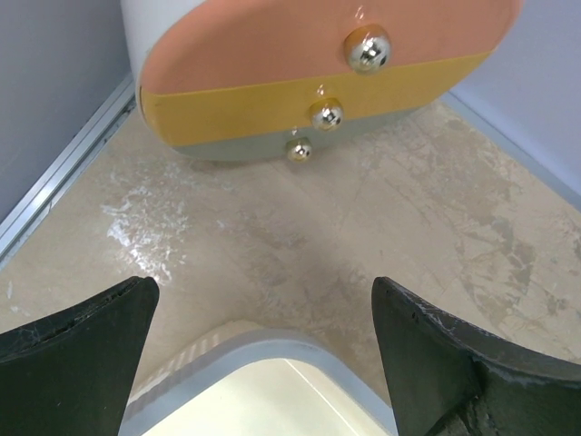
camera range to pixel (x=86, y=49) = 0.338 m
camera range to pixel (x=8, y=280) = 0.329 m
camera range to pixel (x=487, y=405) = 0.068 m
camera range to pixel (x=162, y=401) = 0.164 m
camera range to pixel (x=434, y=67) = 0.253 m
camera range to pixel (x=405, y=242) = 0.415 m
